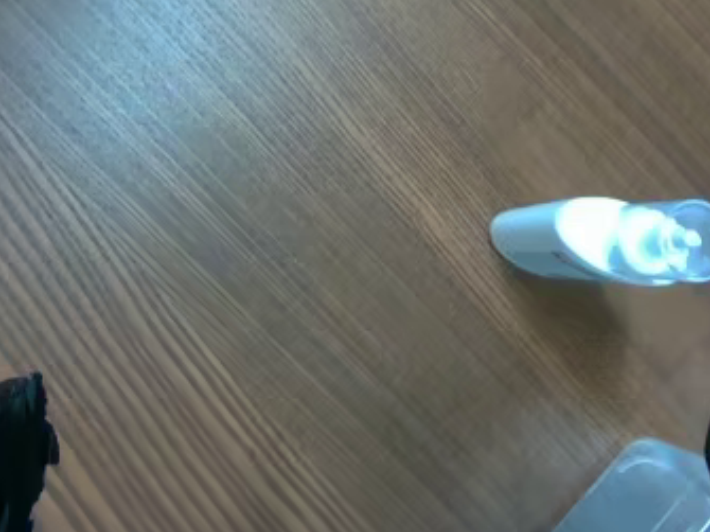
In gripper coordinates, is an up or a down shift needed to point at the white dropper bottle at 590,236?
down
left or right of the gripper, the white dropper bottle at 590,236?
right
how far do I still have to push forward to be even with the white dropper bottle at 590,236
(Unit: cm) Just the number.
17.1
